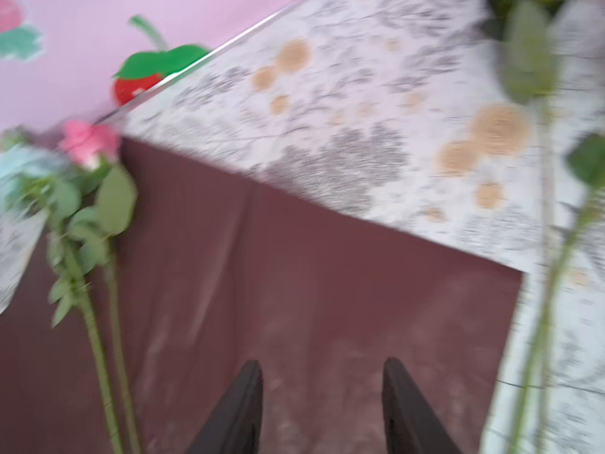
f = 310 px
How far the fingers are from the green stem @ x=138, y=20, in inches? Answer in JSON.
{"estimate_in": 16}

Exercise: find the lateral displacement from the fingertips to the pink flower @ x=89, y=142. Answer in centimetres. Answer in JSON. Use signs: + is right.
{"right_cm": -26}

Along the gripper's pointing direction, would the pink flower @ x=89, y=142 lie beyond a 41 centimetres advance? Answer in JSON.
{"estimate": false}

